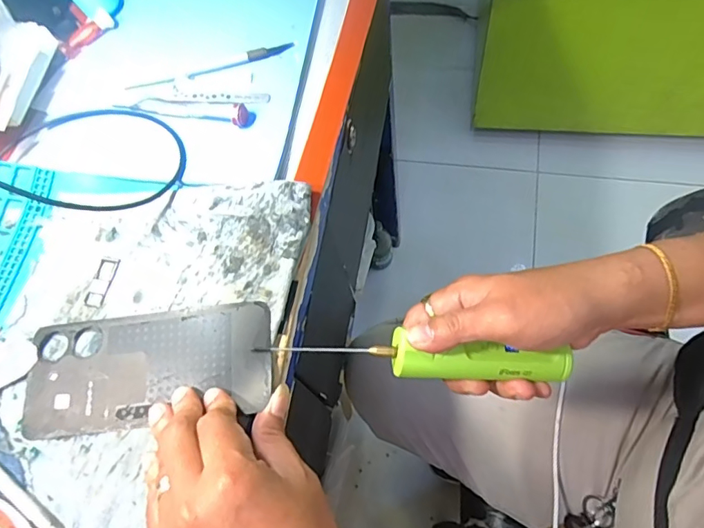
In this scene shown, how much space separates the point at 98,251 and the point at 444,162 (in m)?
1.09

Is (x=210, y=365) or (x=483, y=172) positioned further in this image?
(x=483, y=172)

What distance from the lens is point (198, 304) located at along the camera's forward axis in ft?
1.13

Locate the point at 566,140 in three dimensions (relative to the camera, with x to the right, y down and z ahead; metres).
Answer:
(0.567, -0.325, 1.294)

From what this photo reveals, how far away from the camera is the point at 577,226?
4.172 ft

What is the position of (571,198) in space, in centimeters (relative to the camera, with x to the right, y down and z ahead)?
(57.1, -17.0, 127.8)

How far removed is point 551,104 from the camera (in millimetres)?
1210

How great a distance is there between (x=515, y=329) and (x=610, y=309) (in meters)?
0.07

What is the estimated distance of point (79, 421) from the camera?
321 mm

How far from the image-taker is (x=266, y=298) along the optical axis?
34.1cm

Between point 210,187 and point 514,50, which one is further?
point 514,50

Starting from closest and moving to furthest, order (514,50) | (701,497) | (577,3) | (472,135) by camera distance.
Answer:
(701,497), (577,3), (514,50), (472,135)

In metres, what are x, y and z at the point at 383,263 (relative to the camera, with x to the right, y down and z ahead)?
(0.074, -0.001, 1.174)

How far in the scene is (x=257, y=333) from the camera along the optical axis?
333mm

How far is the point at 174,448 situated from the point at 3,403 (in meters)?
0.16

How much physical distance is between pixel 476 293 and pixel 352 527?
85.5 cm

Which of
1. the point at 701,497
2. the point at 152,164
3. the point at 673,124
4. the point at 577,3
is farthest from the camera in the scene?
the point at 673,124

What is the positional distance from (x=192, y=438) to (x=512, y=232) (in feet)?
3.80

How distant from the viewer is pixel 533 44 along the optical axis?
1.06 meters

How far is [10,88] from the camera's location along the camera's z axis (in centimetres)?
40.5

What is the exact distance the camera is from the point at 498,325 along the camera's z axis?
0.991ft

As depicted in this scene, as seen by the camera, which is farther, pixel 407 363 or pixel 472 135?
pixel 472 135

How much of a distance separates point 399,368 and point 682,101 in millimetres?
1196
